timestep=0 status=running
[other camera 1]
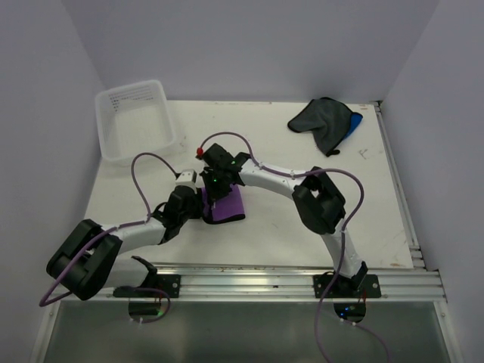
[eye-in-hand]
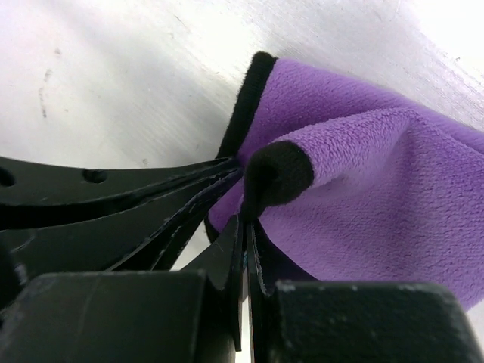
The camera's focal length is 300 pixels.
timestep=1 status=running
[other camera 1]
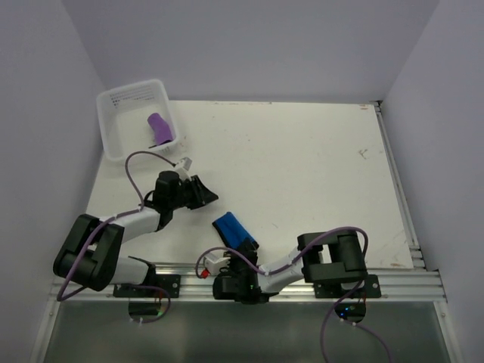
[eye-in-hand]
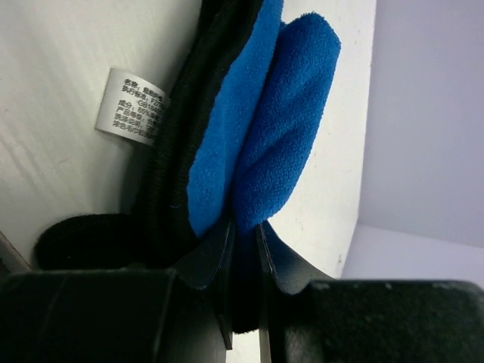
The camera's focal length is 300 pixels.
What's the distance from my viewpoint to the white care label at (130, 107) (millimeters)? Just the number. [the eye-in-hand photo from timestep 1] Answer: 105
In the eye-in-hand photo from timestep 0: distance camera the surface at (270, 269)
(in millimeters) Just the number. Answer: 81
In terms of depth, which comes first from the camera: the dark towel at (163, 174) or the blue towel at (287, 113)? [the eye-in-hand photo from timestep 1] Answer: dark towel
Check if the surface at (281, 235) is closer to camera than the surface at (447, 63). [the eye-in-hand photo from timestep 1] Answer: yes
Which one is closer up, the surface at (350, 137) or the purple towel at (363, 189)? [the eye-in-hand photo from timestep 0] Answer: surface at (350, 137)
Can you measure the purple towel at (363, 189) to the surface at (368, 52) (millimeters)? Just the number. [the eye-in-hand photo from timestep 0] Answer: 62
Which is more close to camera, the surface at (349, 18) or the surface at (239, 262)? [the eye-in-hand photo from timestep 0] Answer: surface at (239, 262)
